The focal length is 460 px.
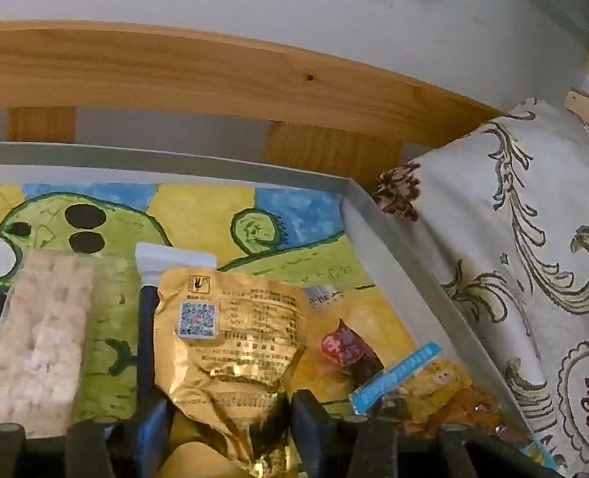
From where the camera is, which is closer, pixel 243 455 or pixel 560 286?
pixel 243 455

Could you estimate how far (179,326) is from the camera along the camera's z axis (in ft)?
0.478

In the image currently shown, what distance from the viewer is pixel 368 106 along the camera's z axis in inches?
13.40

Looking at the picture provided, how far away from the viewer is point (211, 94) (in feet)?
0.938

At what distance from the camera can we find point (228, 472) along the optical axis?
0.387 ft

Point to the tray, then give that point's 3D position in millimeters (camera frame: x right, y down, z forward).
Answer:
(107, 157), at (-117, -54, 266)

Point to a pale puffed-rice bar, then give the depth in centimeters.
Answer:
[39, 343], 14.1 centimeters

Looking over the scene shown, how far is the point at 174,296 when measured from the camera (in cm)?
15.1

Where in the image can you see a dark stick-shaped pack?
(146, 331)

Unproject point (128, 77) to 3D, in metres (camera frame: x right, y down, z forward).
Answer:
(-0.100, -0.104, 0.257)

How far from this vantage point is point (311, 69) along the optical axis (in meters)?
0.306

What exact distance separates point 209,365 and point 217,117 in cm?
20.1

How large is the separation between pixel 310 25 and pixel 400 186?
0.163 meters

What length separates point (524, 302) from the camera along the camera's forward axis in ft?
0.802

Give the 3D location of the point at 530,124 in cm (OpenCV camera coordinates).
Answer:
(18.2, -9.1, 30.6)

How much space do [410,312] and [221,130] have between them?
17.2cm

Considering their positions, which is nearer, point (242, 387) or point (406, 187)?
point (242, 387)

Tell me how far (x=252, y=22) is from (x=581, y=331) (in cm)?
32.5

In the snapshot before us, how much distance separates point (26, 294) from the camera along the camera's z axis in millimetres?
157

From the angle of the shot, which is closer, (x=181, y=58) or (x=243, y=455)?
(x=243, y=455)
